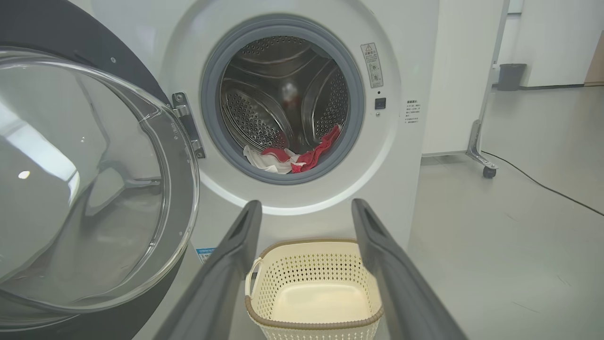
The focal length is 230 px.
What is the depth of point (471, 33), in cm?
89.4
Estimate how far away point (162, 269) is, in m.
0.272
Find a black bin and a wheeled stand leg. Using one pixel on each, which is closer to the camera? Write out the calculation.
Black bin: pixel (512, 70), depth ≈ 250.2 cm
Wheeled stand leg: pixel (489, 170), depth ≈ 105.4 cm
Comparison: 105.4 < 250.2
Closer to the camera: wheeled stand leg
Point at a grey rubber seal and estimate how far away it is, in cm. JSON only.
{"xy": [265, 26], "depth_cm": 39.5}
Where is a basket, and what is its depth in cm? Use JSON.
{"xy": [313, 300], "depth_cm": 60.4}
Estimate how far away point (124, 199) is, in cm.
30.5
